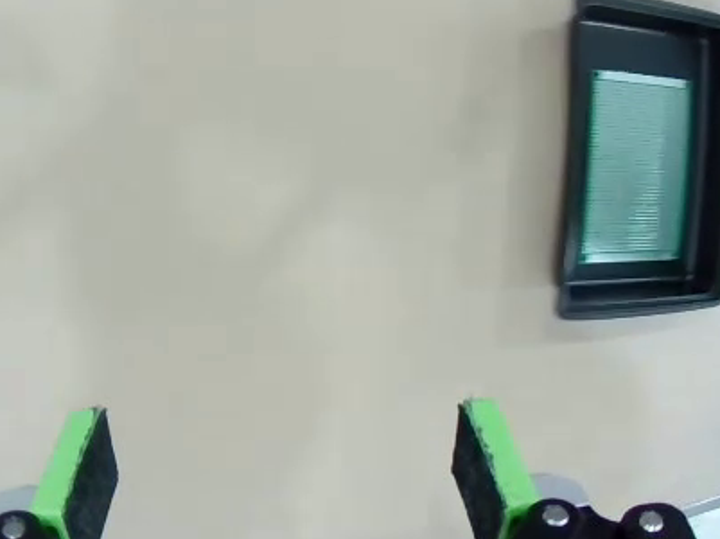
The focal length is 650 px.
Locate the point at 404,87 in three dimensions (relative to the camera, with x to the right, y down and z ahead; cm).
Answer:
(2.6, -10.1, 35.0)

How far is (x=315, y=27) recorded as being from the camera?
0.332m

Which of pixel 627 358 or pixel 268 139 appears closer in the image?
pixel 268 139

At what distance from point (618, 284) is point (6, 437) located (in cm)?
40.3

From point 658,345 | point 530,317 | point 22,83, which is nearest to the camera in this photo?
point 22,83

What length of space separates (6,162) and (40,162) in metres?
0.021

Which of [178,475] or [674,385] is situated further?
[674,385]

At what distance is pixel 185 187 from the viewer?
340mm

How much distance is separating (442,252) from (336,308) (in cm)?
7.0

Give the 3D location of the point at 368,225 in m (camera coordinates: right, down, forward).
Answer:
(0.005, -0.025, 0.365)

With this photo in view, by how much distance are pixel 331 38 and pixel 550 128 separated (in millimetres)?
142

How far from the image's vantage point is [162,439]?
0.373 m

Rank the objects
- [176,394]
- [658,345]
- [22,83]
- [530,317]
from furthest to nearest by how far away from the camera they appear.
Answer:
[658,345] > [530,317] > [176,394] > [22,83]

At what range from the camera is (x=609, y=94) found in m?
0.375

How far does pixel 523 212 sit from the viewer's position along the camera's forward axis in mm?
382

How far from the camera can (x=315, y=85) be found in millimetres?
340

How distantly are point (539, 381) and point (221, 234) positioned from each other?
0.226 m

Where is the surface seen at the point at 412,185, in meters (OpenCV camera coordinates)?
(0.030, -0.047, 0.365)

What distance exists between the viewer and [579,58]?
0.338m

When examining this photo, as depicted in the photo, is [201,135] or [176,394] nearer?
[201,135]

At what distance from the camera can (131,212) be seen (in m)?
0.338

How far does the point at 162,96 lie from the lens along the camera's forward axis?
32.6 cm

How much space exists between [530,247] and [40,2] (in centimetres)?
32.0
